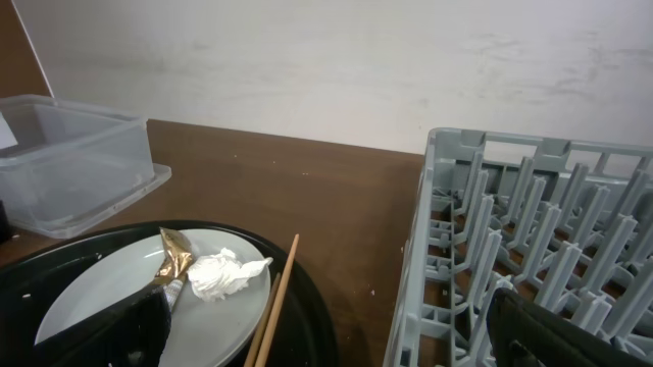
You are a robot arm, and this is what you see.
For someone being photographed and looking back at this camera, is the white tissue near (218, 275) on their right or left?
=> Right.
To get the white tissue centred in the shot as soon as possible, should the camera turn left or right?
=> Left.
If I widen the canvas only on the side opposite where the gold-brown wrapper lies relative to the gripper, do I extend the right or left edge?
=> Right.
